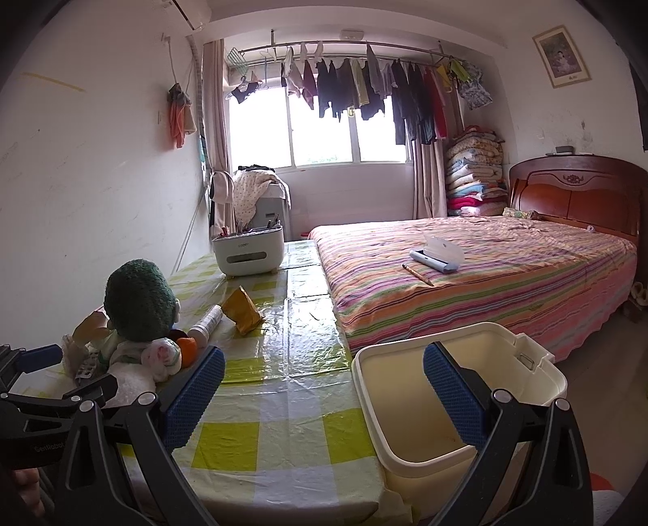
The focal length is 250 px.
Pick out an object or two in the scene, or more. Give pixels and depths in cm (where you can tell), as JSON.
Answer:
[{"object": "white tube", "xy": [207, 320], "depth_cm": 36.0}, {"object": "bin", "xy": [539, 380]}, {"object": "wrapper", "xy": [242, 310], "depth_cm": 38.2}]

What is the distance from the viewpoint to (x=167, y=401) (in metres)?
0.07

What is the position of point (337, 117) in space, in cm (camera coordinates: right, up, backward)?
(14.3, 169.2, -228.8)

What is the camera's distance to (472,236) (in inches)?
36.07

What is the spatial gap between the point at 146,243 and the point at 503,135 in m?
3.31

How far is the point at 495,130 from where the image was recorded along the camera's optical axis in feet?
6.59

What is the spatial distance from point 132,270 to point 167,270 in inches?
41.56

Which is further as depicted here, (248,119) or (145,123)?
(248,119)

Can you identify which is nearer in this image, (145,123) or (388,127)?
(145,123)

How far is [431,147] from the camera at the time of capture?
252.6 cm

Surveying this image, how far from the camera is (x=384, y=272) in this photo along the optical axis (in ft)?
1.87

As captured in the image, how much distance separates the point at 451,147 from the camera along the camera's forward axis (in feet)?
8.25

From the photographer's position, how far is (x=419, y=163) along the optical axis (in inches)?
104.78

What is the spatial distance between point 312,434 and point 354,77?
2717 mm

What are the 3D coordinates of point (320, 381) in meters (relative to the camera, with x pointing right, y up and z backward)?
(-0.003, -0.111, -0.246)

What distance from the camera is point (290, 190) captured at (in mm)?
2775

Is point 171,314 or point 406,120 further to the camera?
point 406,120

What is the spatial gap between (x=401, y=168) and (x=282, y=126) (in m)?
1.56
